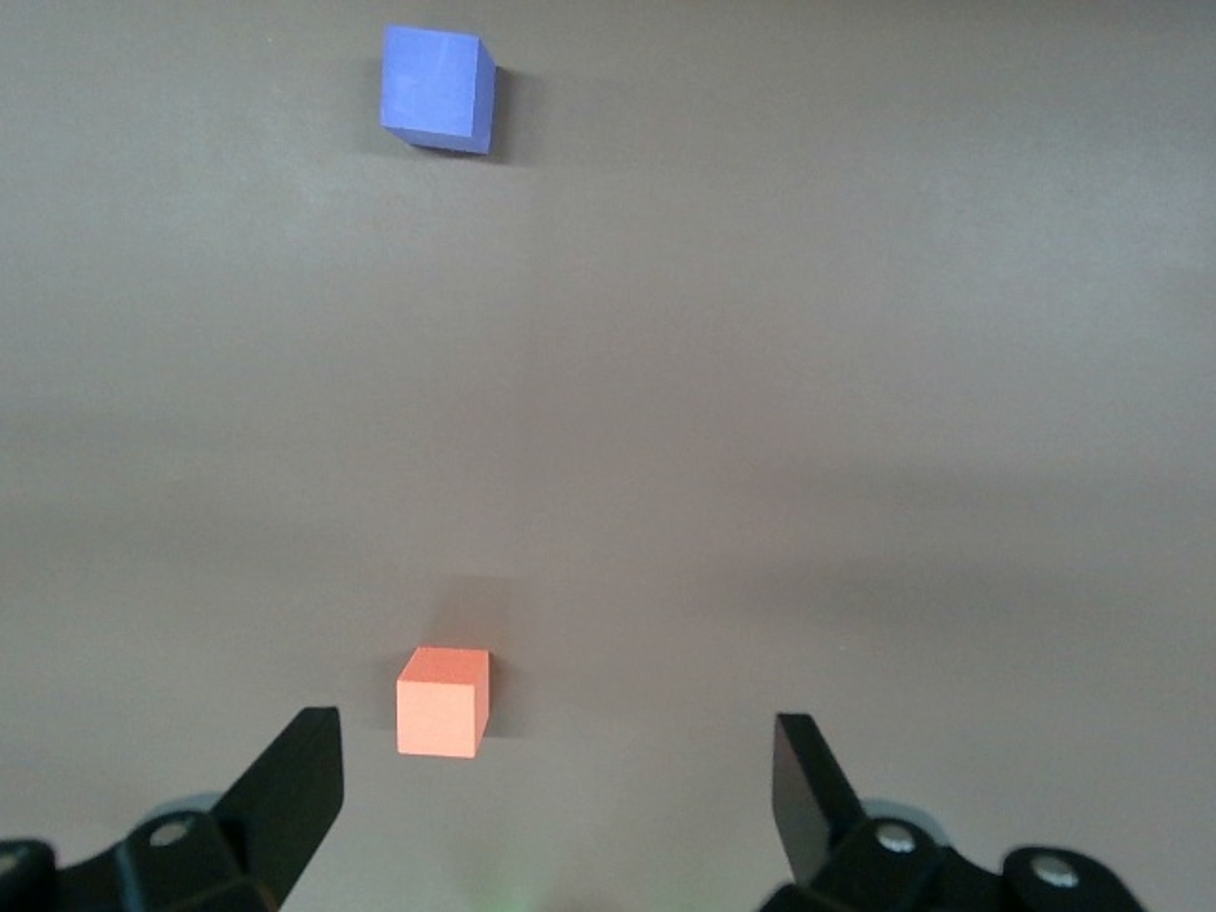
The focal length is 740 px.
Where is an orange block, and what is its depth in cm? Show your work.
Position in the image: (441, 702)
Edges: (440, 757), (444, 649)
Span in the image = √((444 − 440)² + (757 − 649)²) = 108 px
Real span ≈ 8.4 cm
Depth = focal length × real span ÷ span in the image = 740 × 8.4 ÷ 108 = 57.6 cm
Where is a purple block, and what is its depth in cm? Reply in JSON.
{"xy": [434, 86], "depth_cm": 46.5}
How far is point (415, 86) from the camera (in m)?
0.465
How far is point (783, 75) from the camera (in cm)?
51.6
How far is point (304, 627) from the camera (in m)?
0.616
